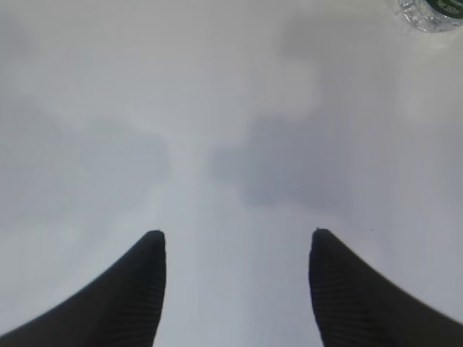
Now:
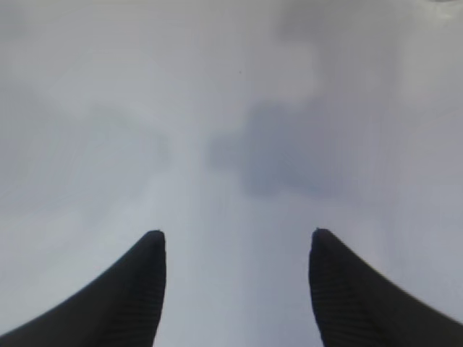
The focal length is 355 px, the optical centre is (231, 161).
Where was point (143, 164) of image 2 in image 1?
[146, 189]
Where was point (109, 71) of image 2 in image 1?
[115, 99]
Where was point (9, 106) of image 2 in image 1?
[17, 133]
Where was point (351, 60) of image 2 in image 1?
[349, 88]
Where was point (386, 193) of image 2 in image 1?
[386, 218]
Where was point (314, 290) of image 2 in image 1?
on the gripper
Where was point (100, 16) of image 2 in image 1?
[107, 47]
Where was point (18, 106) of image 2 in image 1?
[26, 133]
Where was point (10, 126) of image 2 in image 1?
[18, 152]
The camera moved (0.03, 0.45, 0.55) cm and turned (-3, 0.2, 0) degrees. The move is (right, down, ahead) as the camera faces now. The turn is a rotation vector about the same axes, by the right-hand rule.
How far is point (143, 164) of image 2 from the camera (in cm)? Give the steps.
Same point in image 1: (146, 189)
Lens distortion: small
Without the rotation = (146, 189) rotated by (3, -0.2, 0) degrees = (145, 170)
Disparity in y = 170 − 164 = 6 px, too small to triangulate
Estimated depth ≈ 23.3 cm
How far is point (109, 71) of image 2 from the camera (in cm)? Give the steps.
Same point in image 1: (115, 99)
Lens distortion: small
Without the rotation = (115, 99) rotated by (3, -0.2, 0) degrees = (112, 80)
Disparity in y = 80 − 71 = 9 px, too small to triangulate
Estimated depth ≈ 23.5 cm
